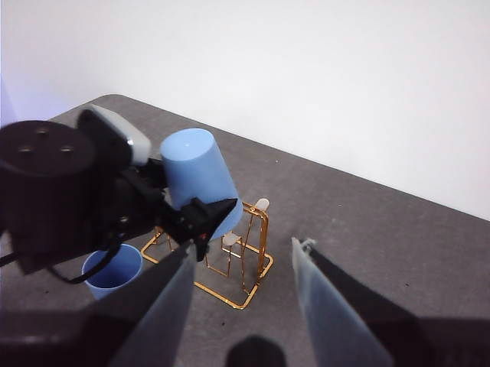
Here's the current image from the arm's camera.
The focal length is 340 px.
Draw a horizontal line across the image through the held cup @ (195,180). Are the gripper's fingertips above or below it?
Below
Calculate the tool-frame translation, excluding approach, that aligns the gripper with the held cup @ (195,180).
0.052 metres to the left, 0.042 metres down
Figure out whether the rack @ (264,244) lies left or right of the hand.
Right
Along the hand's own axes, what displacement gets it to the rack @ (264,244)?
0.021 metres to the right, 0.220 metres down, 0.374 metres forward
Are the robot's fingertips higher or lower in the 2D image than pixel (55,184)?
Lower
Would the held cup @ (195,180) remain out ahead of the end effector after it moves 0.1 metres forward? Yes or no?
Yes
